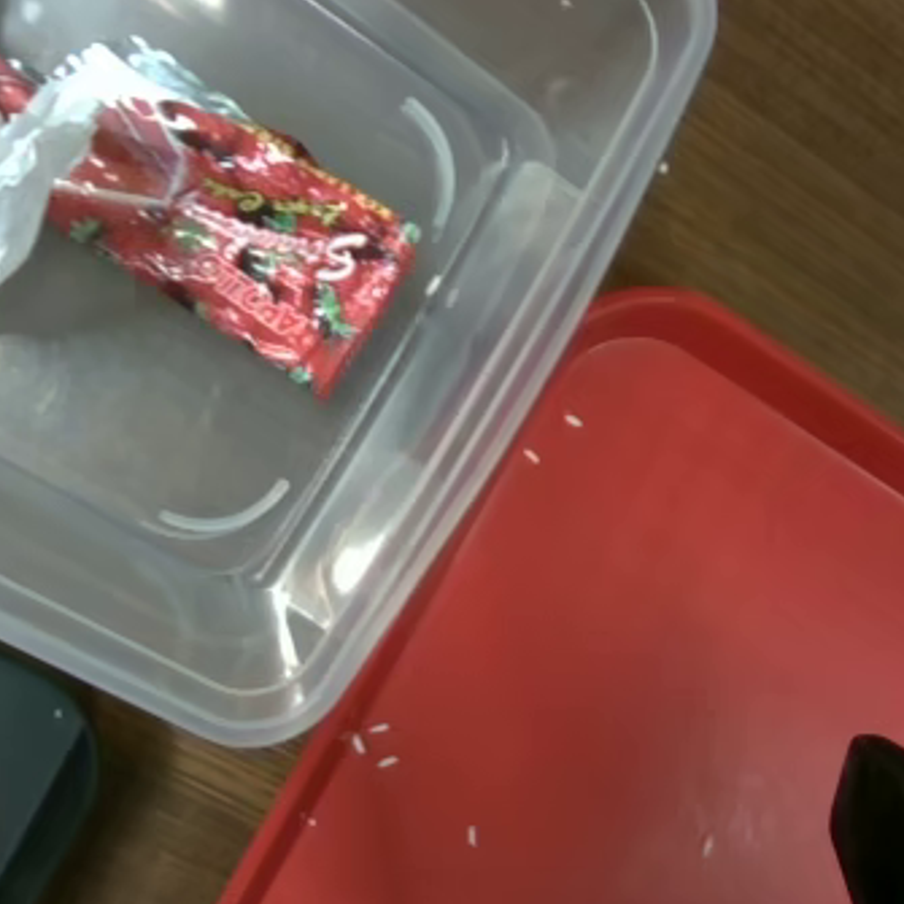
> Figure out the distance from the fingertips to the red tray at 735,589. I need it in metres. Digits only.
0.228
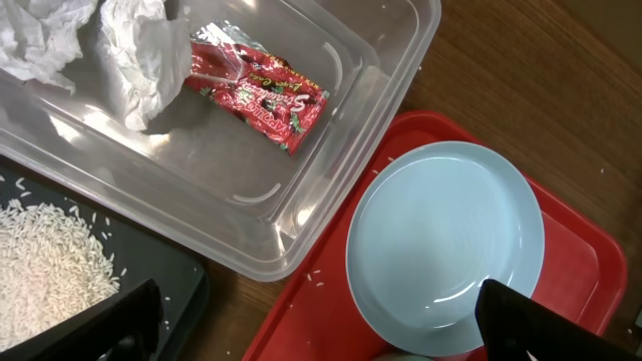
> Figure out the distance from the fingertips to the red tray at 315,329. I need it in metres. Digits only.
0.207
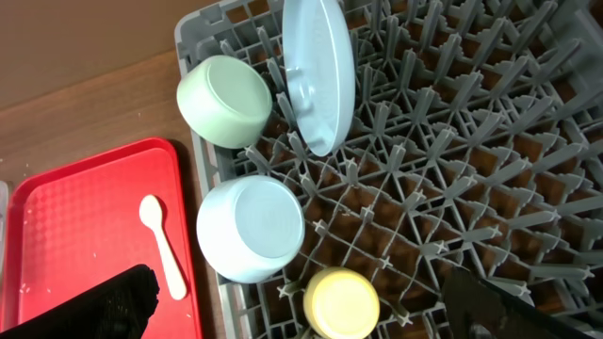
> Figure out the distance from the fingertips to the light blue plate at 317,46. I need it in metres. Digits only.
0.309
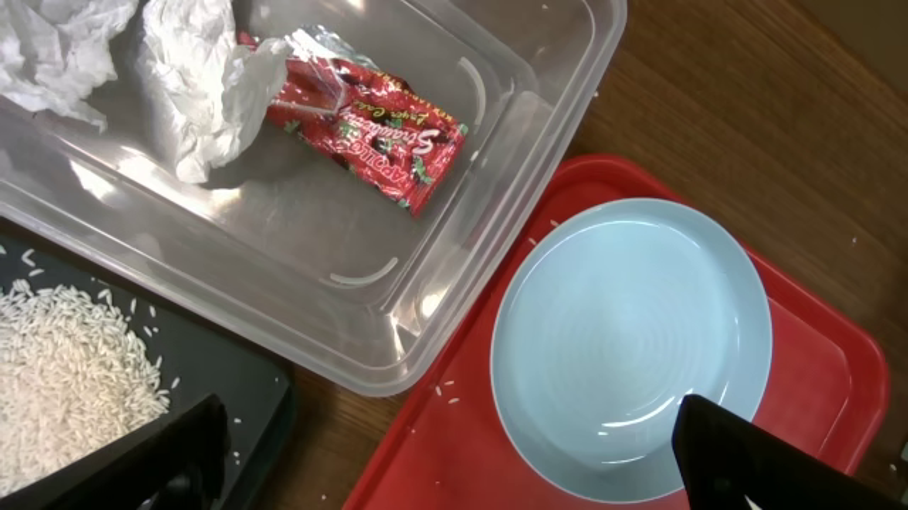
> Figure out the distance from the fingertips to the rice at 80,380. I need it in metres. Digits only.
0.244
